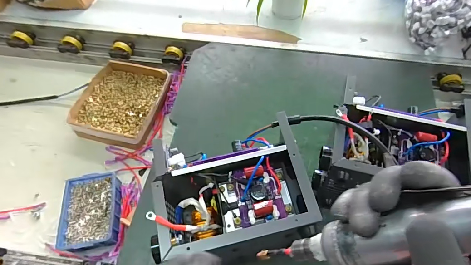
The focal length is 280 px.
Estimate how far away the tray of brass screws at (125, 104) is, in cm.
72.4
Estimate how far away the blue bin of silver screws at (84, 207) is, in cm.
58.3
